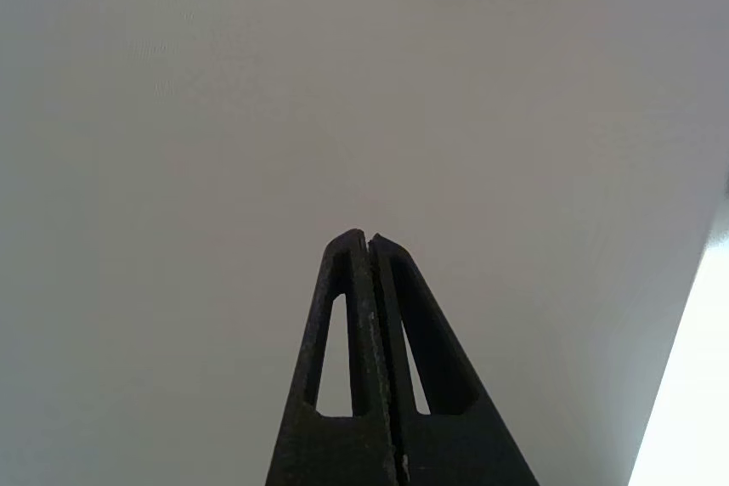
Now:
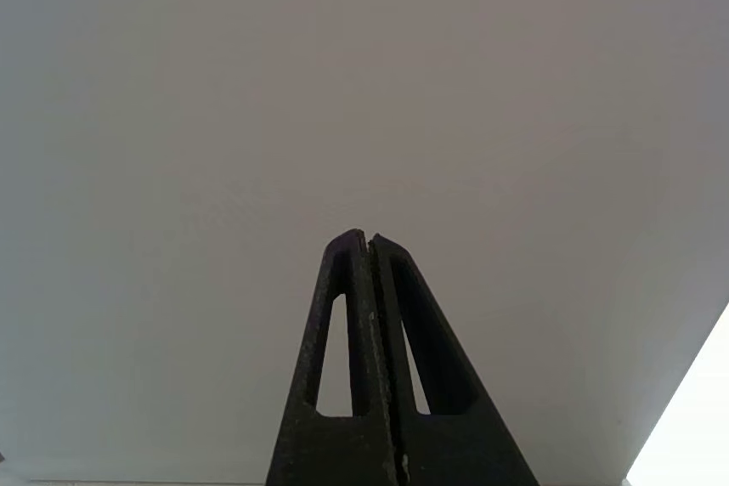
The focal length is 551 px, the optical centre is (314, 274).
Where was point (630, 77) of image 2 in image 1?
[495, 248]
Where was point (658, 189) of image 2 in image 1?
[563, 316]
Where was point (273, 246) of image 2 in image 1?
[199, 477]
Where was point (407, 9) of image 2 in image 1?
[242, 270]
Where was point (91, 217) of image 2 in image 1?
out of view
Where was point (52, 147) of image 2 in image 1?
out of view
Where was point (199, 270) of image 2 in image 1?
out of view
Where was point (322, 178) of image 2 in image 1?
[222, 415]
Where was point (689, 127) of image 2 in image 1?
[572, 264]
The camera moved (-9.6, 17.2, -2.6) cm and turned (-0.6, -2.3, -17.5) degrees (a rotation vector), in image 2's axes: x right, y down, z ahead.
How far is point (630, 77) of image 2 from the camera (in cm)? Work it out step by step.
In image 1: (495, 248)
Lens distortion: small
Without the rotation = (495, 248) rotated by (0.6, 2.3, 17.5) degrees = (520, 302)
Disparity in y = 302 - 77 = 225 px
Pixels from centre = 302 - 274 = 28 px
Depth = (focal length · move down - pixels from centre · move ahead) / disparity = (551 · 17.2 - 28 · (-2.6)) / 225 = (9477.2 - (-72.8)) / 225 = 9550 / 225 = 42.4 cm
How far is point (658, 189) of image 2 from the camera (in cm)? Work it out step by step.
In image 1: (563, 316)
Lens distortion: small
Without the rotation = (563, 316) rotated by (0.6, 2.3, 17.5) degrees = (566, 389)
Disparity in y = 389 - 189 = 200 px
Pixels from centre = 389 - 274 = 115 px
Depth = (focal length · move down - pixels from centre · move ahead) / disparity = (551 · 17.2 - 115 · (-2.6)) / 200 = (9477.2 - (-299)) / 200 = 9776.2 / 200 = 48.9 cm
